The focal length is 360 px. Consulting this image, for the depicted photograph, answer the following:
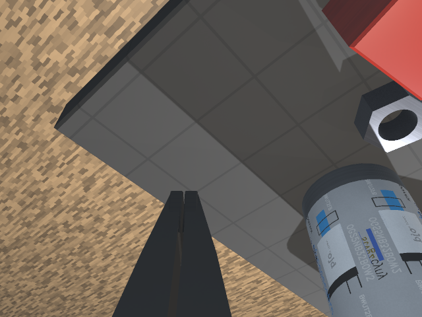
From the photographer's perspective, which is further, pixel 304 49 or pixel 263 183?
pixel 263 183

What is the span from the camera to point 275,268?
1.014 ft

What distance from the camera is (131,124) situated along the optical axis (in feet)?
0.696

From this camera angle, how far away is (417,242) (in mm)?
188

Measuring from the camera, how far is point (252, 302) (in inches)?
71.67

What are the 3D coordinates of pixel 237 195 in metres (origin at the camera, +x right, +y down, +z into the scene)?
(0.018, 0.025, 0.252)

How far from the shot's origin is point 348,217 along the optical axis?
209 mm

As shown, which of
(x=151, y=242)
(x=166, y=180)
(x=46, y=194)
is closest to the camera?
(x=151, y=242)

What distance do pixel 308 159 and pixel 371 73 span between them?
6.4 centimetres

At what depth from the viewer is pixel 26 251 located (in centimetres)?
152.1

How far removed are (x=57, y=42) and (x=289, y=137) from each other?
90.3 centimetres

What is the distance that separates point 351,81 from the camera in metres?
0.197

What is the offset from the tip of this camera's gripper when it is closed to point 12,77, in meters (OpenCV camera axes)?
(-0.541, -0.244, 0.862)

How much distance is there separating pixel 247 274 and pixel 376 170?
4.983ft

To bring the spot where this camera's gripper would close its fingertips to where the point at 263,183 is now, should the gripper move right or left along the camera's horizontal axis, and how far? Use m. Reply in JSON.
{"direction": "right", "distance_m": 0.046}

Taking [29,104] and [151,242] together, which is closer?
[151,242]

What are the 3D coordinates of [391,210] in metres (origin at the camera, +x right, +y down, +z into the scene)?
(0.101, 0.029, 0.204)

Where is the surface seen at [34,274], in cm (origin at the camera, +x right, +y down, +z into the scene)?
(-78.9, 51.7, 162.8)

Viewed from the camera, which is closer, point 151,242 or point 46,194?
point 151,242

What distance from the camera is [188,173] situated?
0.238 meters

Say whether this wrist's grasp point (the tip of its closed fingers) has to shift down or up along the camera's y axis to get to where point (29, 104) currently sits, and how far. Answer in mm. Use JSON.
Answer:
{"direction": "up", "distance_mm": 179}

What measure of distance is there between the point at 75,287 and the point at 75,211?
1.784 ft

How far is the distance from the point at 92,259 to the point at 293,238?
145.2cm

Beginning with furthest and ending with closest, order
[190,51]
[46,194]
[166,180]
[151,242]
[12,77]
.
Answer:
[46,194]
[12,77]
[166,180]
[190,51]
[151,242]

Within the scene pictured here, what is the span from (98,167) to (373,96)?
1136 mm

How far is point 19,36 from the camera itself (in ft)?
3.072

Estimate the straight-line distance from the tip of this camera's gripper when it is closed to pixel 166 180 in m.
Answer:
0.095
